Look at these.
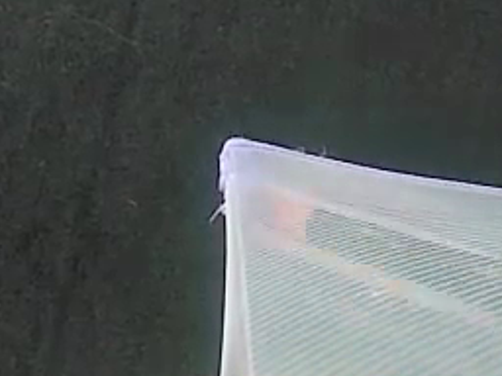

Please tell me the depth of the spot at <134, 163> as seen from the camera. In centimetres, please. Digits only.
25.3

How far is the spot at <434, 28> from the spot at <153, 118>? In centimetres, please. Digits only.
8.2

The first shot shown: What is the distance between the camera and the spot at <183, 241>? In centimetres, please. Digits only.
25.3

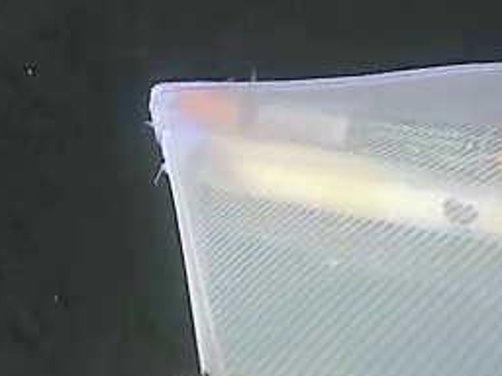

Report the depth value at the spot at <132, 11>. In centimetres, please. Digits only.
27.1

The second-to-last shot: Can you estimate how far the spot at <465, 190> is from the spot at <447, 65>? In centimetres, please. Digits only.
3.7

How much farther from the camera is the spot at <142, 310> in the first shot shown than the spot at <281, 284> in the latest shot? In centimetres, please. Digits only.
5.3

